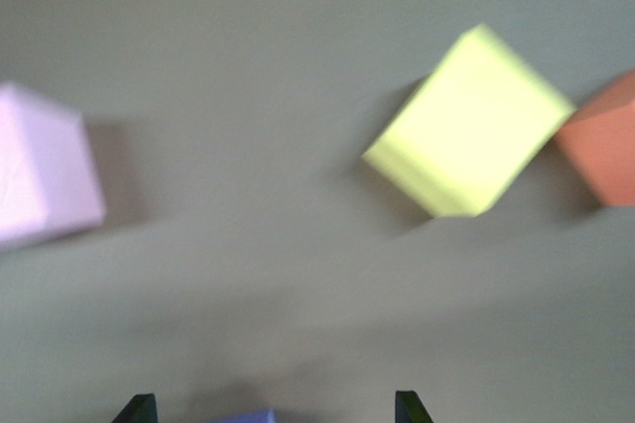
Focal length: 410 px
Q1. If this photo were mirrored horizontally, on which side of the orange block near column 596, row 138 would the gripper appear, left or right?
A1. right

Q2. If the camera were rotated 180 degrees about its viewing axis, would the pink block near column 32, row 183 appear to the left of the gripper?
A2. no

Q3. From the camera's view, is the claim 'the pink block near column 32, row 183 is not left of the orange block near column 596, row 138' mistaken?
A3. yes

